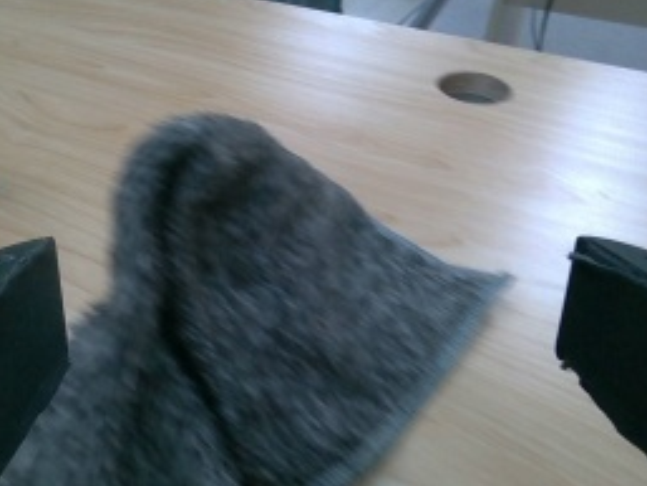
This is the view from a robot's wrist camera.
From the viewpoint of this photo, pixel <411, 310> is 0.222 m away.
Pixel <308, 119> has a depth from the camera of 0.346 m.
The 3D distance between pixel <142, 313> and pixel <411, 310> comes to 0.124 m.
The vector from pixel <308, 119> to pixel <552, 132> has a length of 0.149 m.
Between pixel <552, 132> and pixel <300, 459>, the nearer to the camera turns out to be pixel <300, 459>.
The camera is separated from pixel <550, 127> by 0.350 m.
Pixel <371, 96> has a depth from the camera of 0.372 m.
Seen from the camera, pixel <142, 313> lies at a depth of 0.126 m.
